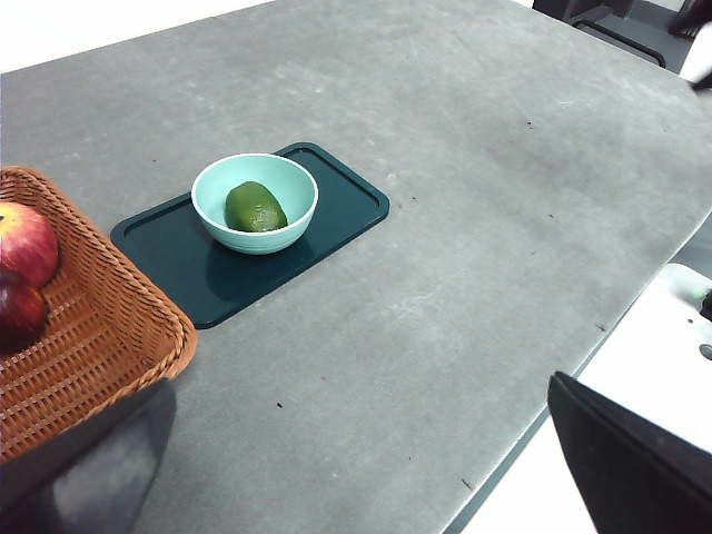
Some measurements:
Checking the bowl near <292, 227> against the tray near <348, 208>, the one with less depth is the bowl.
Comparing the spot at pixel <533, 250> with the spot at pixel <70, 347>, the object at greater depth is the spot at pixel <533, 250>.
Checking the spot at pixel <324, 289> against the spot at pixel <69, 145>, the one with less depth is the spot at pixel <324, 289>.
